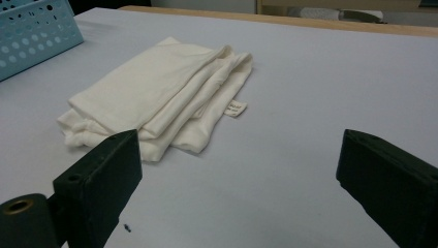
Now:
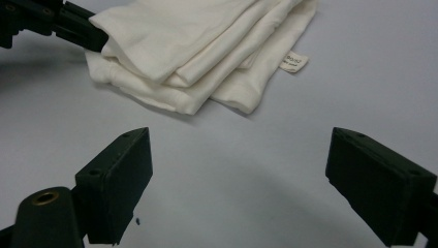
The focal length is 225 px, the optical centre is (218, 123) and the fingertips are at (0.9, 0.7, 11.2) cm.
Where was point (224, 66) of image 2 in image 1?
[180, 118]
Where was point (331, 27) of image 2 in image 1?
[264, 79]
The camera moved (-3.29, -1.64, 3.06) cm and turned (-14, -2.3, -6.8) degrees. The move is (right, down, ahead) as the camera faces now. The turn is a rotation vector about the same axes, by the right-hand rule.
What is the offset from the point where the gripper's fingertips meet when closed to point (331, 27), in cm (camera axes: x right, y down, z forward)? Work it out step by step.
Same point in image 1: (264, 79)
Lens distortion: small
Without the rotation = (264, 79) rotated by (14, 2.3, 6.8) degrees = (286, 24)
Disparity in x = 286 - 331 = -45 px
Pixels from centre = 286 - 218 = 68 px
Depth = (focal length * move right - pixels from centre * move ahead) / disparity = (225 * (-3.29) - 68 * 3.06) / (-45) = (-740.25 - 208.08) / (-45) = -948.33 / (-45) = 21.1 cm
Right of the camera = (x - centre x) * depth / focal length = (331 - 218) * 21.1 / 225 = 10.6 cm
Down from the camera = (y - centre y) * depth / focal length = (27 - 123) * 21.1 / 225 = -9.0 cm
Offset = (right, down, depth) - fingertips = (10.6, -9.0, 21.1) - (0.9, 0.7, 11.2) = (9.7, -9.7, 9.9) cm
Between the fingers? no
